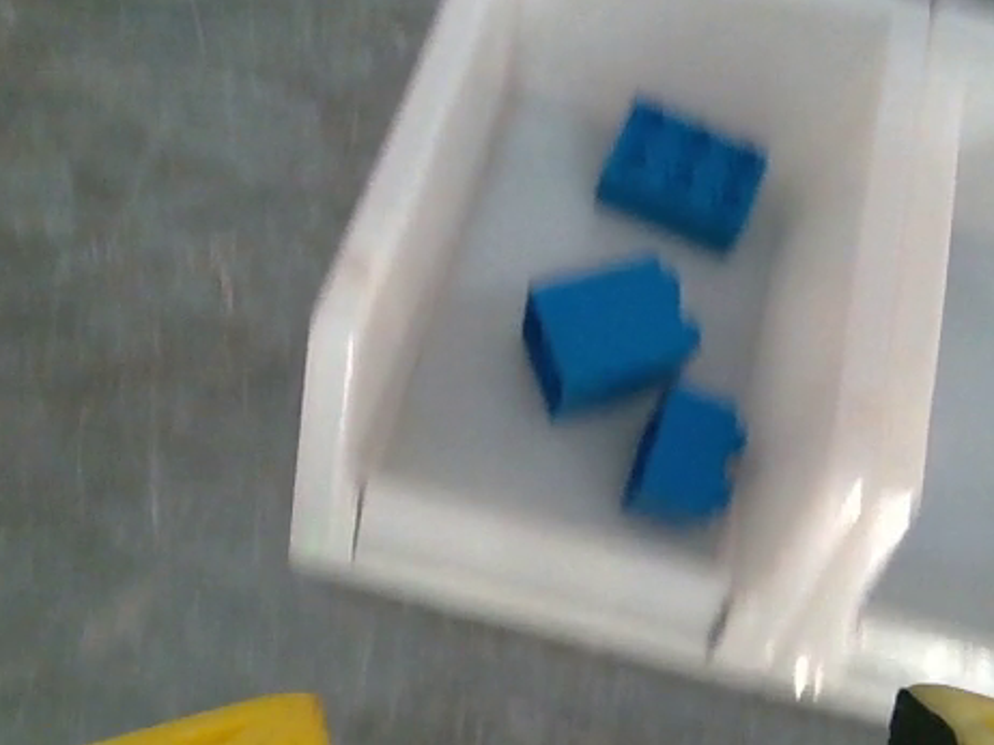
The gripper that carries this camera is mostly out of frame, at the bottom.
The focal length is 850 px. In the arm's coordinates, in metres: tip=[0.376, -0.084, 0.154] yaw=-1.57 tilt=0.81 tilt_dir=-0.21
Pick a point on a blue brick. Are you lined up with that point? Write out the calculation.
Blue brick: pixel (676, 175)
Spot straight below the gripper: (497, 723)
Offset right in the image ≈ 0.049 m
Offset up in the image ≈ 0.160 m
Image right, in the arm's axes = (cos(yaw), sin(yaw)) = (cos(-1.57), sin(-1.57)) = (0.001, -1.000)
Image up, in the arm's axes = (-sin(yaw), cos(yaw)) = (1.000, 0.001)
Move = offset right × image right + offset up × image up = 0.049 × (0.001, -1.000) + 0.160 × (1.000, 0.001) = (0.160, -0.049) m
Goal = tip + move = (0.376, -0.084) + (0.160, -0.049) = (0.536, -0.133) m
Distance to move = √(0.160² + (-0.049)²) = 0.167 m
Lined up (within 0.02 m)? 0.167 ≥ 0.02, so no
